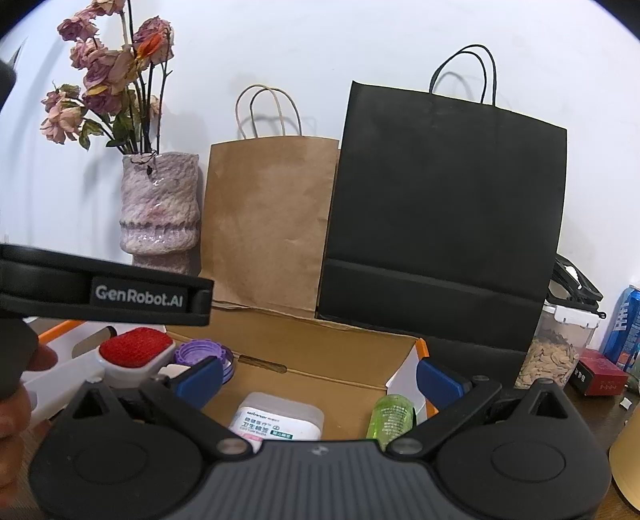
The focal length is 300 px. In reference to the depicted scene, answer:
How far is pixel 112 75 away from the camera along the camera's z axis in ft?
0.724

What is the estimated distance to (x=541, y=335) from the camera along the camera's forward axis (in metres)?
0.279

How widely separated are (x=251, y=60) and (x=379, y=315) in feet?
1.414

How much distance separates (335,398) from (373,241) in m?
0.162

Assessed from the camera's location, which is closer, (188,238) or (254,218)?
(254,218)

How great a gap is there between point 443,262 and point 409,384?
4.95 inches

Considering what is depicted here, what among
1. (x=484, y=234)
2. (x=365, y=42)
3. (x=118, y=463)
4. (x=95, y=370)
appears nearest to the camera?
(x=118, y=463)

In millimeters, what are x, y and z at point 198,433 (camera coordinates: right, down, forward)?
(-28, 33, 59)

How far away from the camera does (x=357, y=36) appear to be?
1.027ft

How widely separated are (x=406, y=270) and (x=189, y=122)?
42.8 cm

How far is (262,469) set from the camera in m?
0.049

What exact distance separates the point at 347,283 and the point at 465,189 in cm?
15.8

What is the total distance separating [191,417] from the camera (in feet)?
0.215

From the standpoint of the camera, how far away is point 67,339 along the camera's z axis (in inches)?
7.93

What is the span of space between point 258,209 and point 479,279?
273 millimetres

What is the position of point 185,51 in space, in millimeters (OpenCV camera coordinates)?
(-250, -440, 373)

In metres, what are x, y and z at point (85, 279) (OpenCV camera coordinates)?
(-0.070, -0.003, 0.068)

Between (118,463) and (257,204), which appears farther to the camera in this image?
(257,204)

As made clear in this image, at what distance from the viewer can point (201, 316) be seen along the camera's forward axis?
0.104 metres

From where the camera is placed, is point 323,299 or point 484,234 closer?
point 484,234

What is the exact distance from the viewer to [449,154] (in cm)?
25.4

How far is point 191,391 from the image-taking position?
0.096m

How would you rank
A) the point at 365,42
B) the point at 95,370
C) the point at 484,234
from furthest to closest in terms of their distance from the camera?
the point at 365,42, the point at 484,234, the point at 95,370
